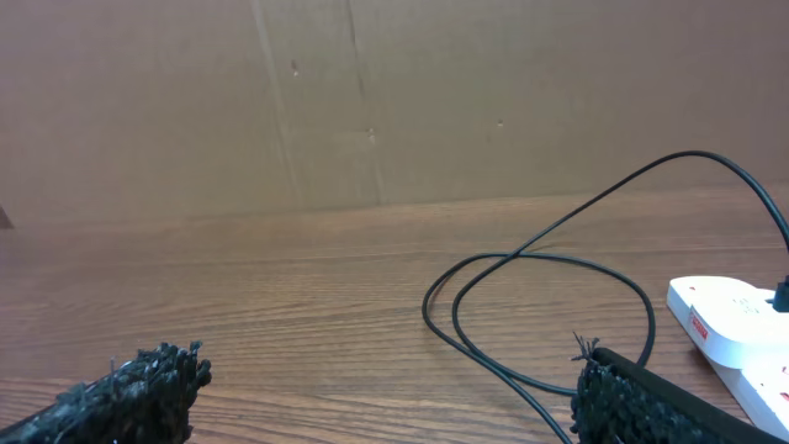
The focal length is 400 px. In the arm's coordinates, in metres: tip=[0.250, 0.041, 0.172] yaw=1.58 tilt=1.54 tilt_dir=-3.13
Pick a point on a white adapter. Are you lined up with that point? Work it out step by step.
White adapter: pixel (735, 327)
Where the gripper would land if lowered straight down: below the picture
Offset right in the picture ≈ 0.207 m
Offset up in the picture ≈ 0.132 m
Picture right, in the arm's axes = (cos(yaw), sin(yaw)) = (cos(1.58), sin(1.58)) = (-0.009, 1.000)
Picture up, in the arm's axes = (-sin(yaw), cos(yaw)) = (-1.000, -0.009)
Move = offset right × picture right + offset up × picture up = 0.207 × (-0.009, 1.000) + 0.132 × (-1.000, -0.009) = (-0.134, 0.206) m
Goal = tip + move = (0.250, 0.041) + (-0.134, 0.206) = (0.116, 0.247) m
Distance to move = √((-0.134)² + 0.206²) = 0.246 m
Lined up (within 0.02 m)? 0.246 ≥ 0.02, so no
